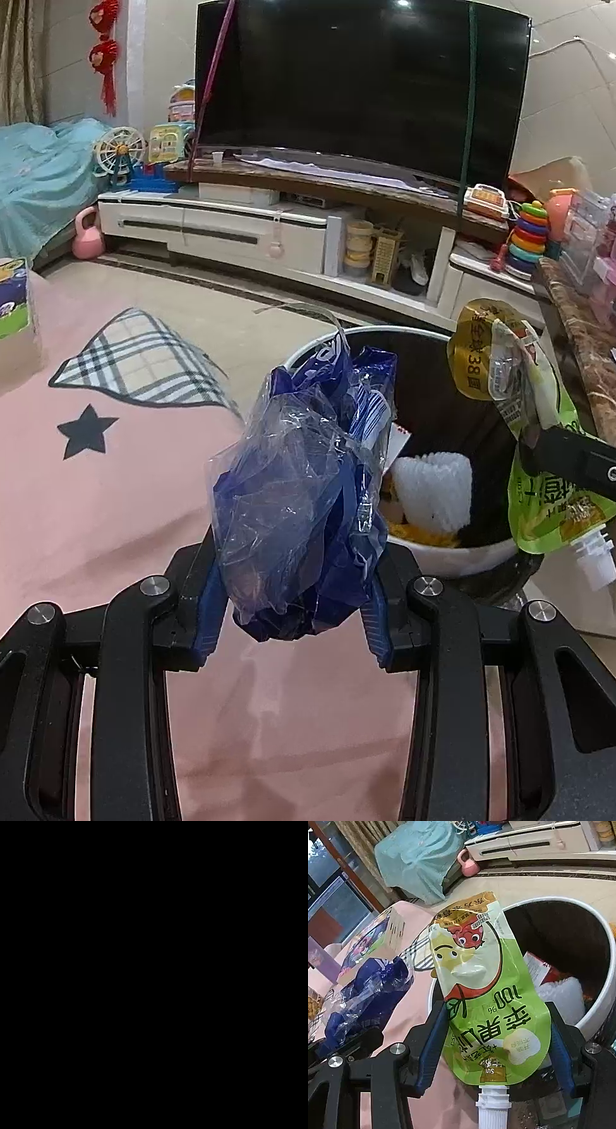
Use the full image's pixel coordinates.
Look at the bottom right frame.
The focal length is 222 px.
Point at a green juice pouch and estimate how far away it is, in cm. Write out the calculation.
Pixel: (488, 1008)
Endpoints: (444, 996), (533, 985)
Apparent size = sqrt((533 - 444)**2 + (996 - 985)**2) = 90 px
True size ~ 4.9 cm
Distance = focal length * true size / apparent size = 222 * 4.9 / 90 = 12.1 cm
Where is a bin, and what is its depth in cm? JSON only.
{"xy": [614, 990], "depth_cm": 15.0}
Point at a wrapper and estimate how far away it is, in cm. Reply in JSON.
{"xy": [366, 1001], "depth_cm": 15.2}
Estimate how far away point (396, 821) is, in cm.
227.8
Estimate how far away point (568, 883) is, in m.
1.18
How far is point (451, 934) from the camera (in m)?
0.14
